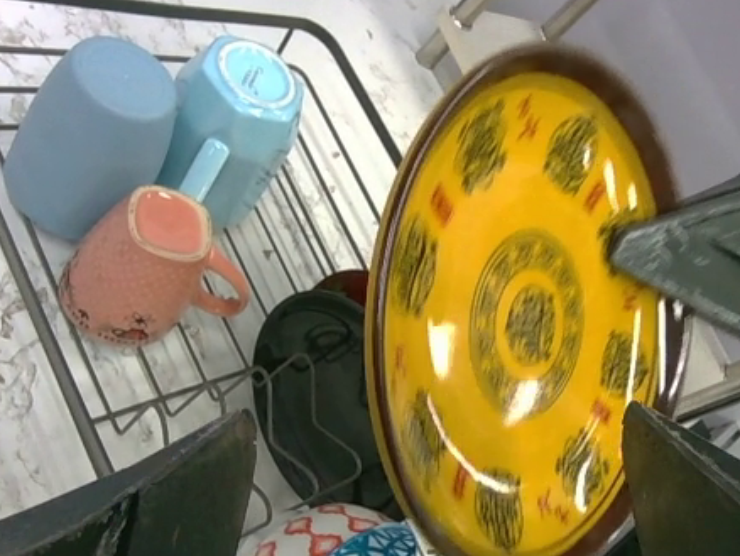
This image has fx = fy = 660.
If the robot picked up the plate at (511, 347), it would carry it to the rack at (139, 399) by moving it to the left in the frame.
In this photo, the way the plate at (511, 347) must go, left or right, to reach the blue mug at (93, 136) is left.
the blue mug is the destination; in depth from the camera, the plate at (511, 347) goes farther
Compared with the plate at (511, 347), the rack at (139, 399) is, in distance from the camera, farther.
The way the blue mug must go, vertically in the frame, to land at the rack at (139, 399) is down.
